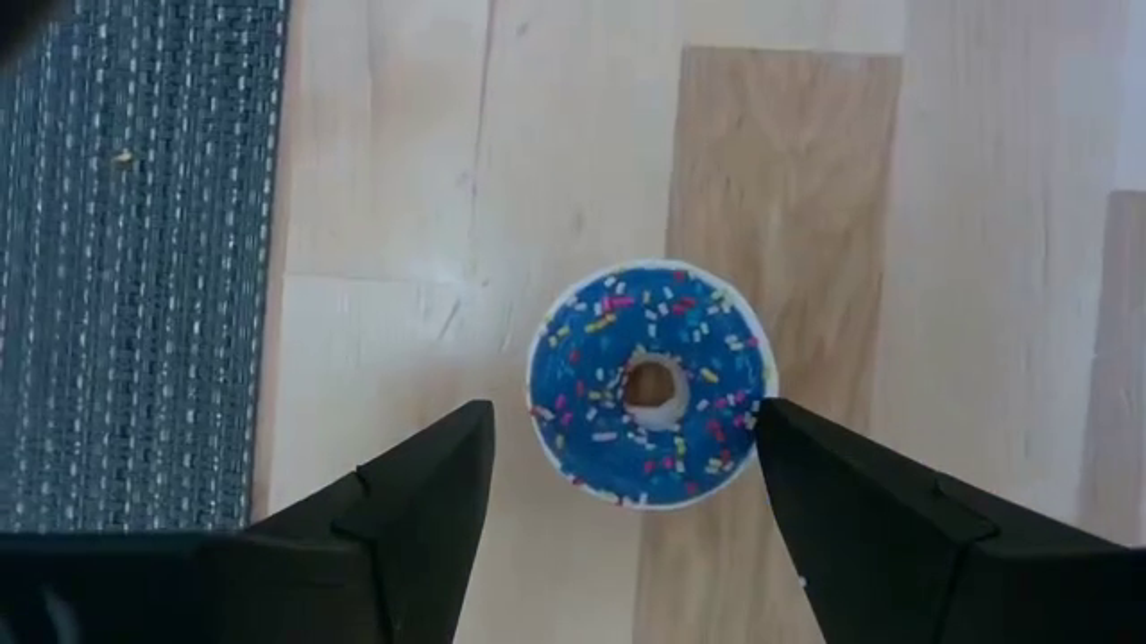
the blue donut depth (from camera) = 11.0 centimetres
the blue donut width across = 4.7 centimetres
